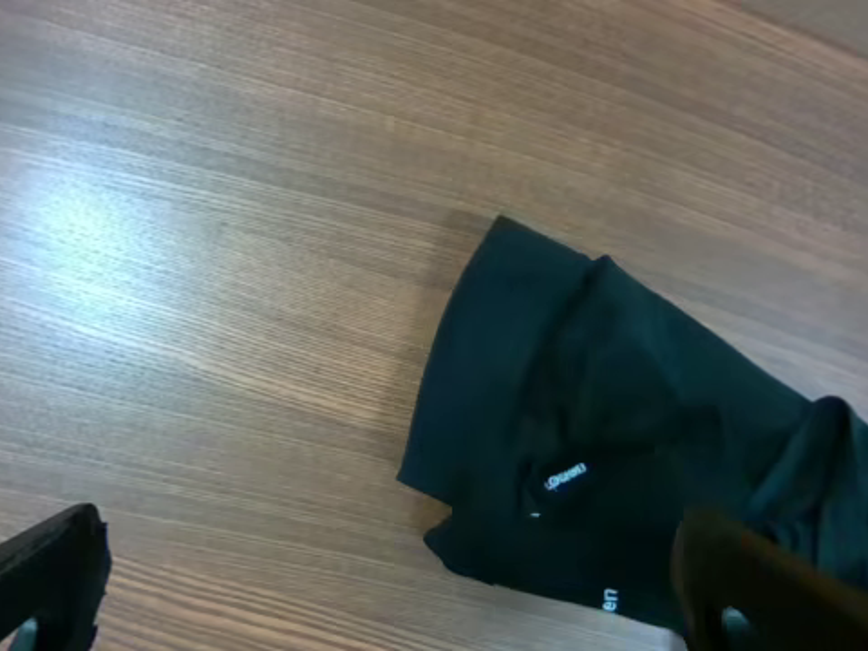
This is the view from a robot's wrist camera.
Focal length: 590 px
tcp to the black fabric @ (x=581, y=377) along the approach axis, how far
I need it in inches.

10.1

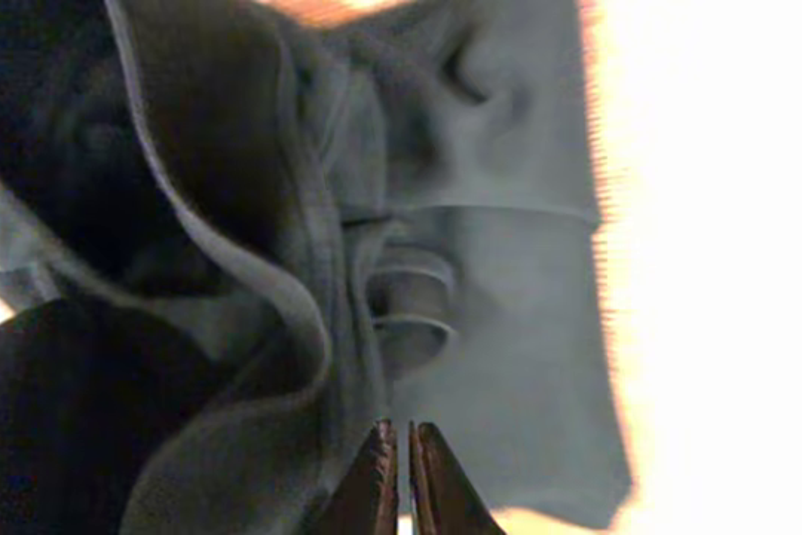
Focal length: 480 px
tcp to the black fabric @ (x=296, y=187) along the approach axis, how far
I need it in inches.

2.7

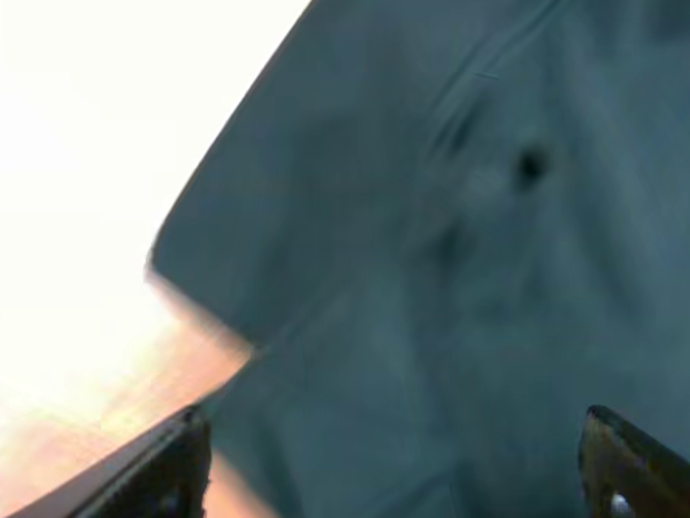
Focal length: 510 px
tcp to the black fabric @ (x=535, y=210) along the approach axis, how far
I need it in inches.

4.4

